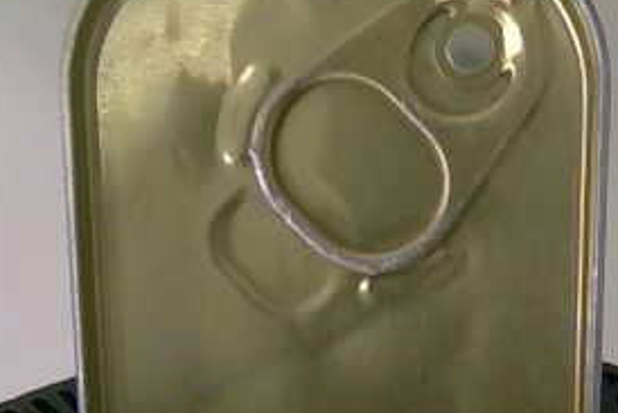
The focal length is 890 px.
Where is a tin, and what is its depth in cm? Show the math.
Location: (339, 109)
Edges: (82, 361), (596, 361)
Size in pixels = 596 − 82 = 514 px
Actual size ≈ 5.3 cm
Distance from the camera = focal length × actual size ÷ size in pixels = 890 × 5.3 ÷ 514 = 9.2 cm
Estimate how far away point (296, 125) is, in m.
0.089
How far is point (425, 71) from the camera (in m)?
0.088
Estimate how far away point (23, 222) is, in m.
0.217
